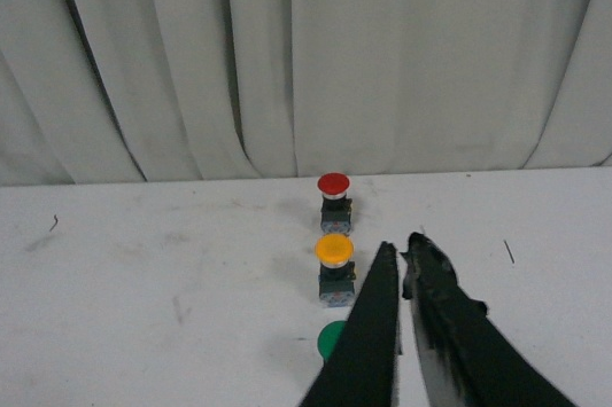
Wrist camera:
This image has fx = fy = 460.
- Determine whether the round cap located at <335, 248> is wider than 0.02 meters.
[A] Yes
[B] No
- A
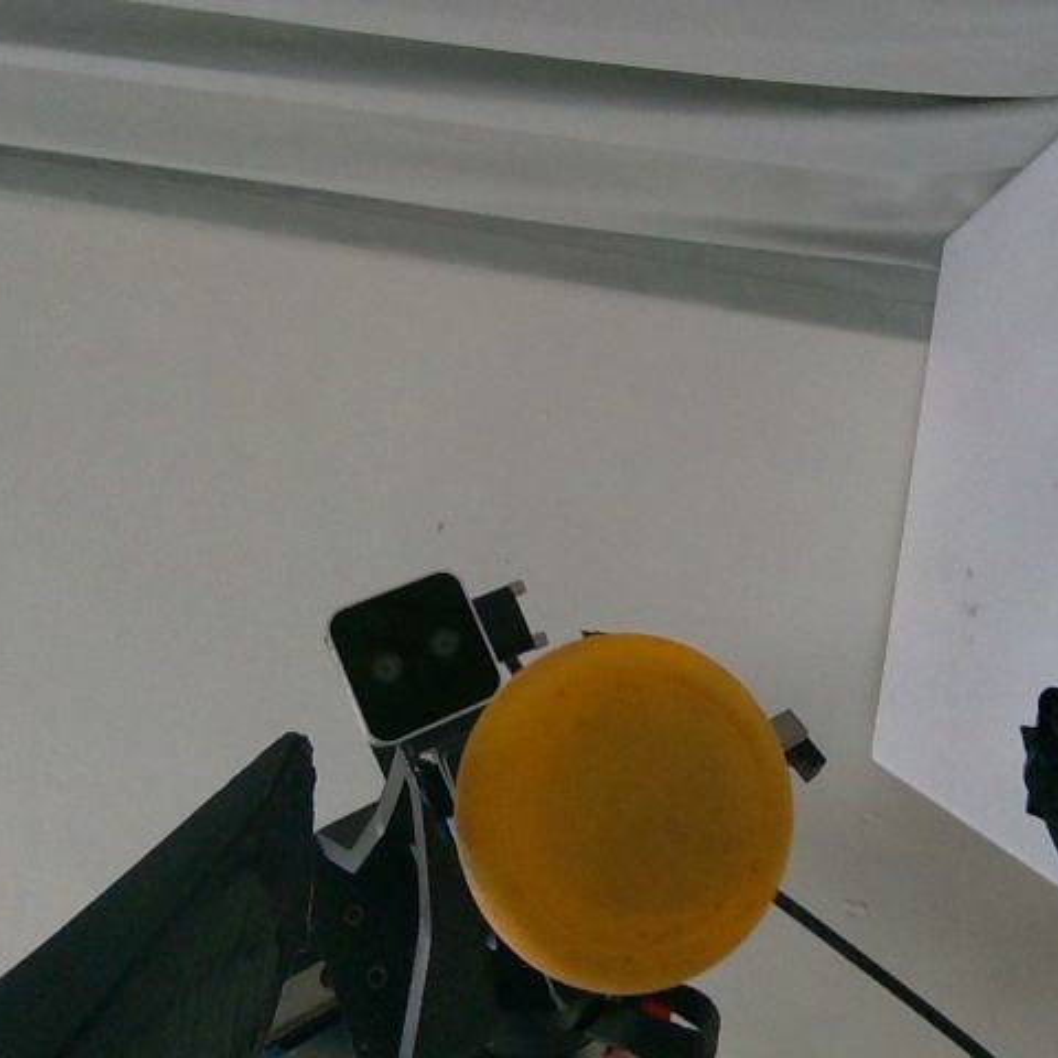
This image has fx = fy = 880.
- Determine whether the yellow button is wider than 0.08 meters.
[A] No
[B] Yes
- A
